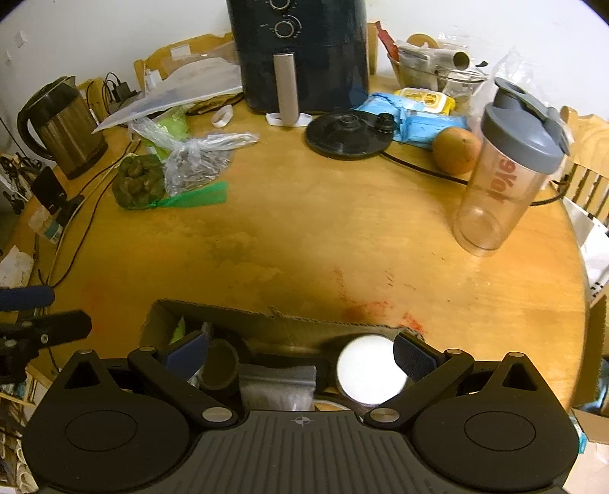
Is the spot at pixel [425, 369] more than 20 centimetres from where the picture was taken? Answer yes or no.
No.
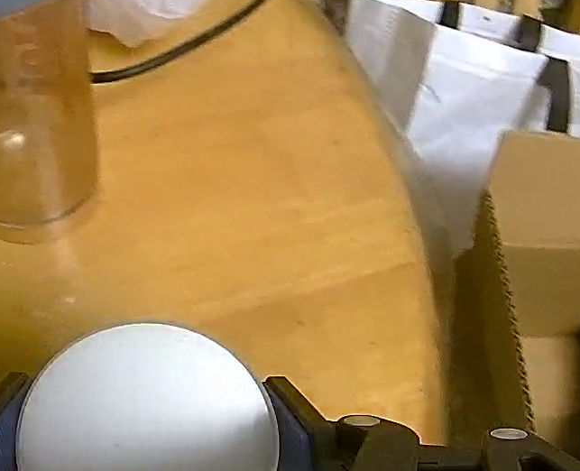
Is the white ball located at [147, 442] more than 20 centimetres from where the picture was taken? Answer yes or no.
No.
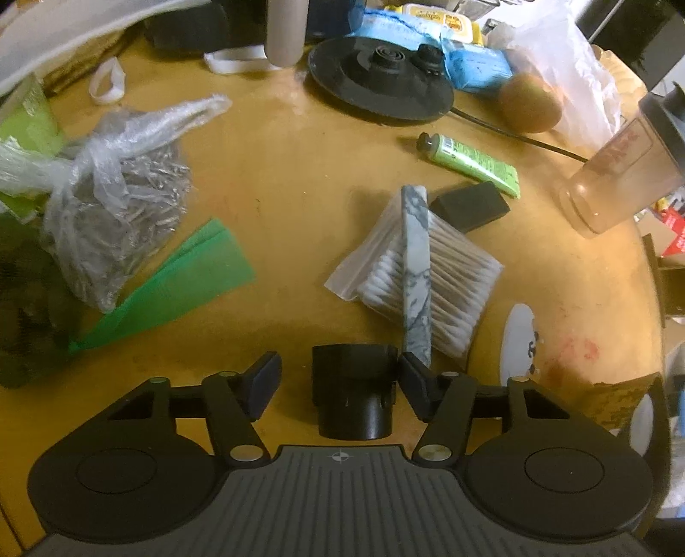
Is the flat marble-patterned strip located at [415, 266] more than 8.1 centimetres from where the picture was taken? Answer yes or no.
Yes.
